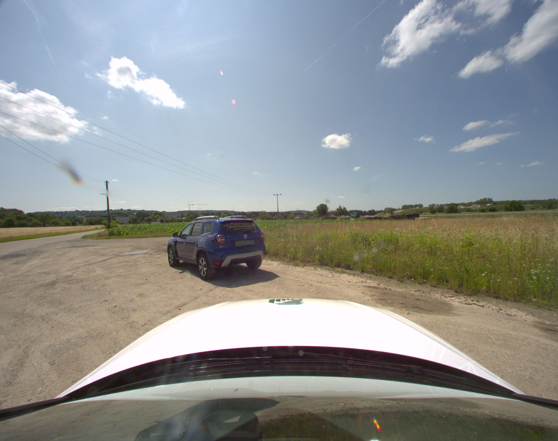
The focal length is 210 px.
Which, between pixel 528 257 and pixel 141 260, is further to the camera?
pixel 141 260

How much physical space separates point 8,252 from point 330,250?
59.9ft

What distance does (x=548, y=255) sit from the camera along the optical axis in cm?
432

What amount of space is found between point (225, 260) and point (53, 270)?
270 inches

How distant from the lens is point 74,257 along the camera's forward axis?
983 cm

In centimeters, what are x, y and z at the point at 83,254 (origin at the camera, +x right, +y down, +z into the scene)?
(-994, 175, 1040)

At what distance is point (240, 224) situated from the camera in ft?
18.3

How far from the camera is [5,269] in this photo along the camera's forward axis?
7409 millimetres

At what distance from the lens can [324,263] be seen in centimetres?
700

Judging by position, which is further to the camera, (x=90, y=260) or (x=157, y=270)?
(x=90, y=260)

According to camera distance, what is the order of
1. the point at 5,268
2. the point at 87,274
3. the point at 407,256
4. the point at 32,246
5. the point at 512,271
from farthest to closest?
the point at 32,246, the point at 5,268, the point at 87,274, the point at 407,256, the point at 512,271

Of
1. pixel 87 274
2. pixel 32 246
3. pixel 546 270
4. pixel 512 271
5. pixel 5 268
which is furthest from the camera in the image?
pixel 32 246

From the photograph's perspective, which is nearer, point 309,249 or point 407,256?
point 407,256

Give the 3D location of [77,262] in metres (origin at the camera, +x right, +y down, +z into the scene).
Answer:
(-8.36, 1.73, 8.51)

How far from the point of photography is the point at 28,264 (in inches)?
326

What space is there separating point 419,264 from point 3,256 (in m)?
18.0

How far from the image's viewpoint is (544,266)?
401cm

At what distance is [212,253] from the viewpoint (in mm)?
5181

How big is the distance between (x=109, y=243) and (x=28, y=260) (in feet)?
23.5

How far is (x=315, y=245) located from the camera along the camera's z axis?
24.8ft

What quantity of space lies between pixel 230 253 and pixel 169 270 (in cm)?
281

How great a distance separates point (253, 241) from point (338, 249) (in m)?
3.29

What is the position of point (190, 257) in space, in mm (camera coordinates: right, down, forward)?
(-2831, 1154, 6380)
